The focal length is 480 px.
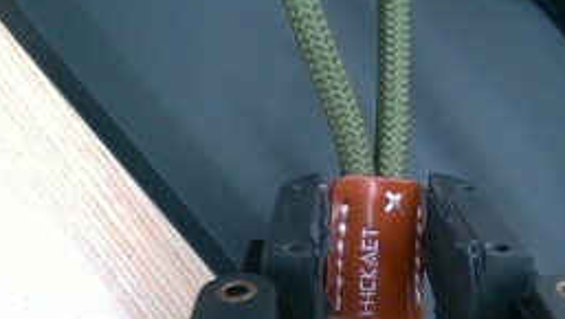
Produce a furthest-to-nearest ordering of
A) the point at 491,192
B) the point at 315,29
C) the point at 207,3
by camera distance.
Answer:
the point at 207,3
the point at 491,192
the point at 315,29

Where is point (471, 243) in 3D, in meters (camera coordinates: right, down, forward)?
(0.031, 0.014, 0.074)

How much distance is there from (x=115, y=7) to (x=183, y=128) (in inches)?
2.08

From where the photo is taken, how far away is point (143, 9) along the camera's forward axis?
0.611 feet

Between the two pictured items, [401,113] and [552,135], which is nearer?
[401,113]

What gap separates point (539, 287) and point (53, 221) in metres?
0.160

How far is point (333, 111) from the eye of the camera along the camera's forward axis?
9.9 centimetres

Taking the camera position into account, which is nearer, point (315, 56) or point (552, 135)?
point (315, 56)

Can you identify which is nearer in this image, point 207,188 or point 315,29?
point 315,29

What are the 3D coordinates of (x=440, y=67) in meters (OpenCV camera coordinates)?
(0.058, -0.034, 0.172)

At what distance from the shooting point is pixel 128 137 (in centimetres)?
17.9

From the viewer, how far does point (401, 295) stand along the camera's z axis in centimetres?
9.2

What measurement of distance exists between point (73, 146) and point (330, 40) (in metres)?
0.119

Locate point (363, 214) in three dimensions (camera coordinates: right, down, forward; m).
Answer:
(0.016, 0.011, 0.092)

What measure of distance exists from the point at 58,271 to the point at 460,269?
0.145 metres

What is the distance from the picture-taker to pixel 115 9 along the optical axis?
187mm

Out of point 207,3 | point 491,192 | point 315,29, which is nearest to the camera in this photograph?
point 315,29

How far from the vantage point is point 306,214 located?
0.086m

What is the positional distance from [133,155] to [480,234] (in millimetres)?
134

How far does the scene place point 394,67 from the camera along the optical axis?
0.100 metres

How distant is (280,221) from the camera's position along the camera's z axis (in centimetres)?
8.5

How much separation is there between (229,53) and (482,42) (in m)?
0.093

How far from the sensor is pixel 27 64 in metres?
0.186
